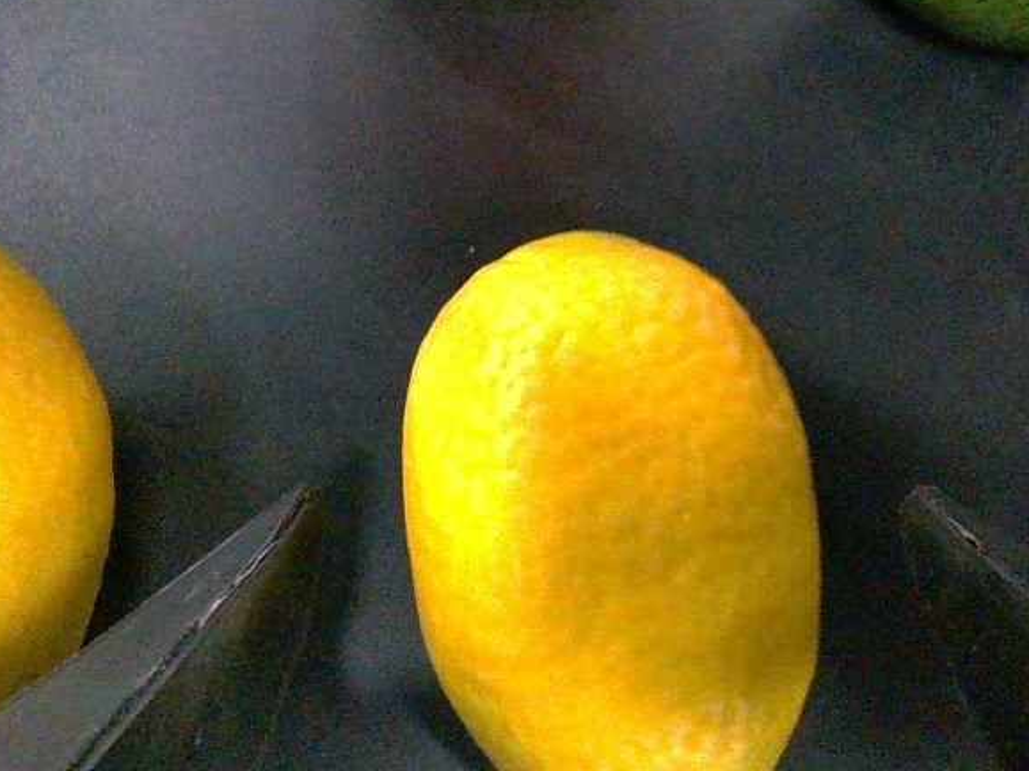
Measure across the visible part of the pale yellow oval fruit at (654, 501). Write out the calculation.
Physical span ~ 5.1 cm
Opposite edges: (406, 501), (814, 501)
Span in pixels = 814 - 406 = 408 px
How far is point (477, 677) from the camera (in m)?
0.079
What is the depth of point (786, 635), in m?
0.080
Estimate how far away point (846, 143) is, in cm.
15.8
